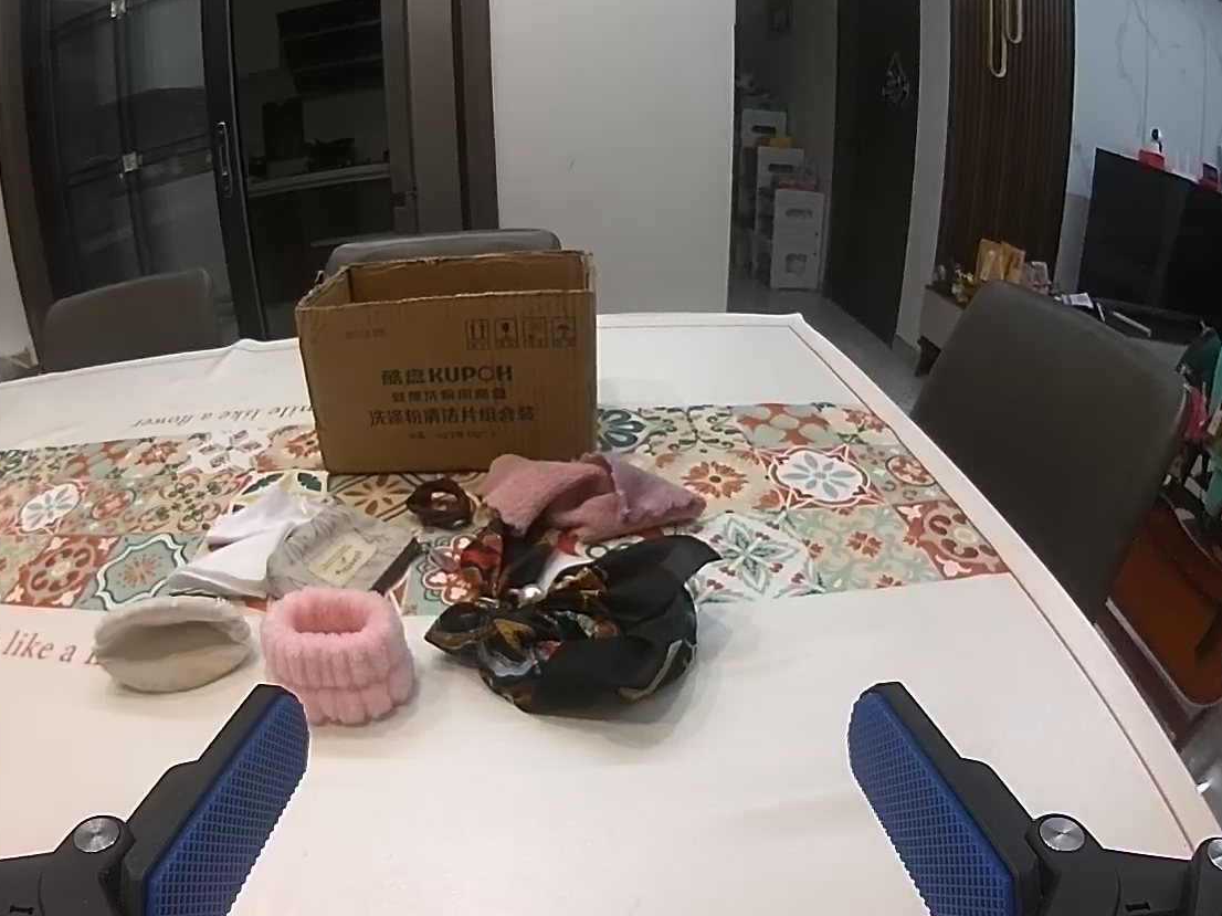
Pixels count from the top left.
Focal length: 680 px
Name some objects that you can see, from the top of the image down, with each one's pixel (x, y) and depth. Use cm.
1. gray chair: [462, 243], 96.6 cm
2. gray chair: [171, 312], 92.9 cm
3. cardboard box: [449, 364], 50.8 cm
4. gray chair: [1070, 430], 54.4 cm
5. pink cloth: [596, 497], 48.9 cm
6. dark brown hair tie: [440, 503], 52.6 cm
7. white cloth: [245, 538], 45.9 cm
8. black patterned scarf: [614, 629], 36.9 cm
9. beige cloth pouch: [165, 644], 35.3 cm
10. pink cloth: [346, 654], 32.4 cm

